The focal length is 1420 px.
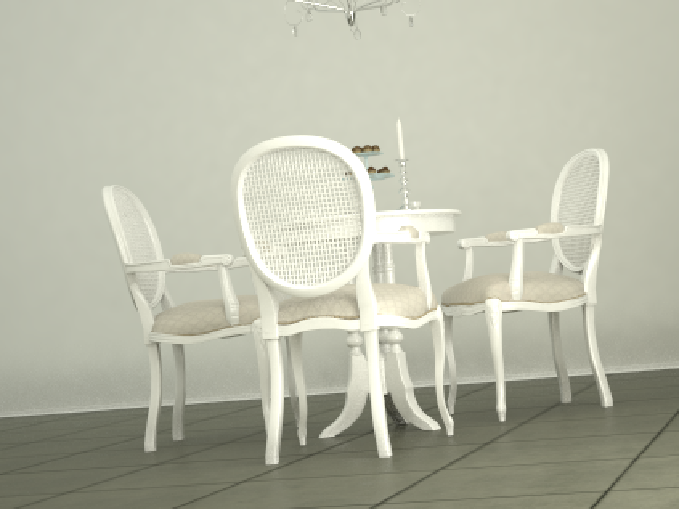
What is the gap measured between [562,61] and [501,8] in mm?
455

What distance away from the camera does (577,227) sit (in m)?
5.54

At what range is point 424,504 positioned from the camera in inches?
138

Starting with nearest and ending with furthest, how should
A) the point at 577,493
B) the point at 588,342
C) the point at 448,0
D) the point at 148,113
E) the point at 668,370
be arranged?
the point at 577,493 < the point at 588,342 < the point at 668,370 < the point at 448,0 < the point at 148,113

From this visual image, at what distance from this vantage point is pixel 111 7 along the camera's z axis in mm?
8512

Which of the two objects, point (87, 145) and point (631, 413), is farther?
point (87, 145)

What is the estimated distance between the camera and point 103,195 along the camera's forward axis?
572cm

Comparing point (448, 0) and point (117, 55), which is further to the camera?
point (117, 55)

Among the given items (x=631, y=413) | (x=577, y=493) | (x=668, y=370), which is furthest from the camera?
(x=668, y=370)

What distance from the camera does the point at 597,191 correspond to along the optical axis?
5634mm

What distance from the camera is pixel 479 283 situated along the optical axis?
5.58m

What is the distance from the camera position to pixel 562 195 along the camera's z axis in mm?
6036

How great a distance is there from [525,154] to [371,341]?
3.26 metres

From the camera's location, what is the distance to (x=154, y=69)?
8.42 m

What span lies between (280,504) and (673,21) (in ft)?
15.0

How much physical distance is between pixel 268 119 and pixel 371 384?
147 inches

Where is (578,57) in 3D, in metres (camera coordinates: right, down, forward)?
(1.30, -1.07, 7.60)

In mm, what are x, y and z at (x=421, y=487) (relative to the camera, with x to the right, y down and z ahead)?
(221, 626, 3824)

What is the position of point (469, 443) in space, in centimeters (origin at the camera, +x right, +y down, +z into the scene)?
(44, 64, 476)

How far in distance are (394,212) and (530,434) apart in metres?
0.96

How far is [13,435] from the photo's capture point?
716 cm

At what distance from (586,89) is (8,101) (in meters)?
3.47

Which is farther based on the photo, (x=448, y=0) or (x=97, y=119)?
(x=97, y=119)
